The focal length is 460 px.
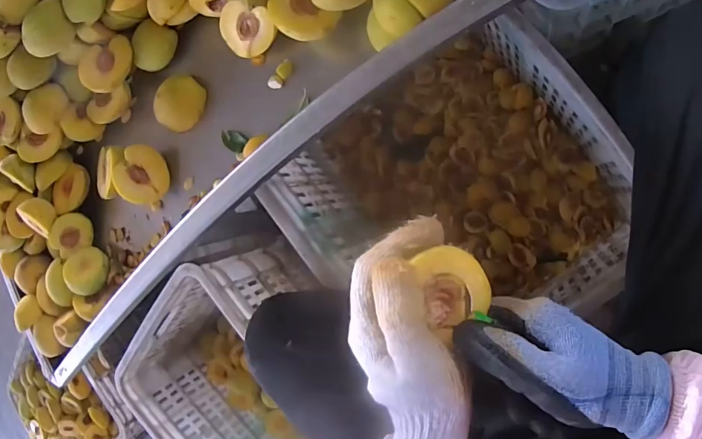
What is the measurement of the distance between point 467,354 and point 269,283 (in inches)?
19.96

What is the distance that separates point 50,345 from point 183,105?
0.37m

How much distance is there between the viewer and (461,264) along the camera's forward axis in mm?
261

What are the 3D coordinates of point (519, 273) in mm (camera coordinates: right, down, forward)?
(242, 74, 629)

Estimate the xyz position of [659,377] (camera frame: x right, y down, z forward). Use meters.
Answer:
(0.177, 0.085, 0.209)

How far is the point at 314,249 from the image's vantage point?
54.4 cm

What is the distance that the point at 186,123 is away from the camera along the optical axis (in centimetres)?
43.0

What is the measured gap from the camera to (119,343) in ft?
2.72

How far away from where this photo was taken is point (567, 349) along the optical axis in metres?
0.22

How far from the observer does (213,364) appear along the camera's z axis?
85.8 cm

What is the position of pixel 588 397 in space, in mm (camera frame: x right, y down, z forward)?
(127, 93, 209)

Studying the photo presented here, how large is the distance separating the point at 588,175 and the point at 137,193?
583 millimetres

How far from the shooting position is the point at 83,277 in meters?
0.46

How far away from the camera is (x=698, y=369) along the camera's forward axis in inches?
8.27

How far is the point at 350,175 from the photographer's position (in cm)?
75.0
